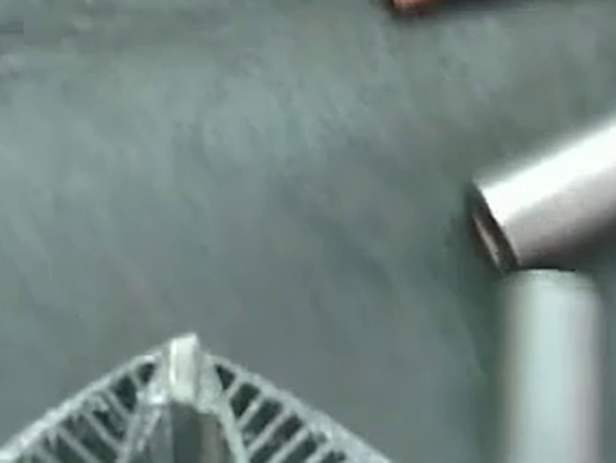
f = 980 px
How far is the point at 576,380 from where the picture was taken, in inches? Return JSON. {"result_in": 6.6}
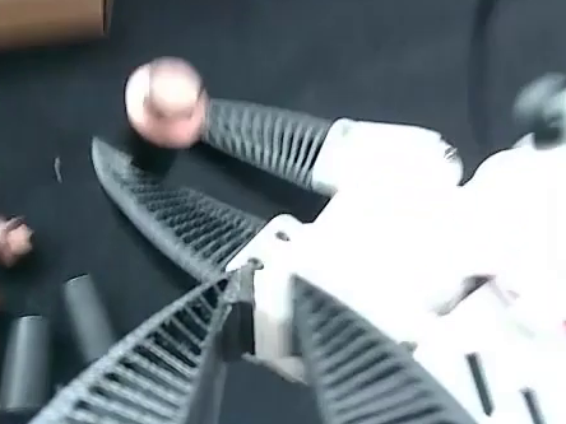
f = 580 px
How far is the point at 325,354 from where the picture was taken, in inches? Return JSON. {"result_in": 3.9}
